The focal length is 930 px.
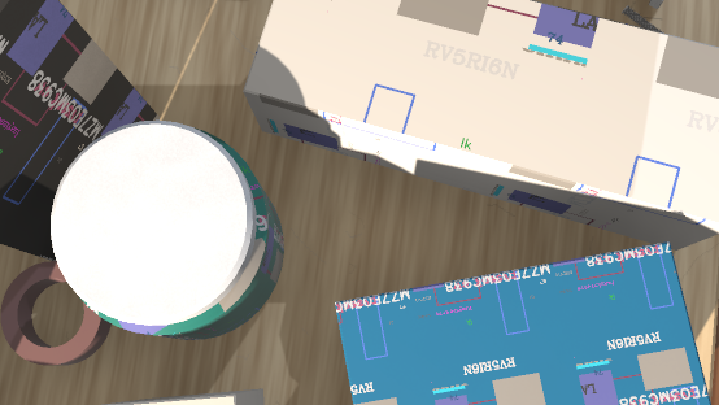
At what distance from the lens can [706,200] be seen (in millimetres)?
374

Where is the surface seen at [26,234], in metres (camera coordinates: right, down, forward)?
(-0.143, 0.014, 0.391)

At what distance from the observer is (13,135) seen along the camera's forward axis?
1.086 feet

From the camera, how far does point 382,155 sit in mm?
426

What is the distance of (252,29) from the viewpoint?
18.22 inches

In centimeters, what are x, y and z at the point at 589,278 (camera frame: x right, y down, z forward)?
(8.7, 2.9, 36.1)

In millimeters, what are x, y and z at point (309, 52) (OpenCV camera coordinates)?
(-21, -62, 388)

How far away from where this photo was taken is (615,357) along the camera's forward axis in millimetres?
356

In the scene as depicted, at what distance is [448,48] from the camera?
0.387 meters

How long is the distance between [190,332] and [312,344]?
3.04 inches

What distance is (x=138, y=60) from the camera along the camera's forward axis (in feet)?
1.513

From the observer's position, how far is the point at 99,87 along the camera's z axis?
0.372m

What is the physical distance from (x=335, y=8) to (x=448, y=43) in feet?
0.161

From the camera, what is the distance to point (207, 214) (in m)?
0.350
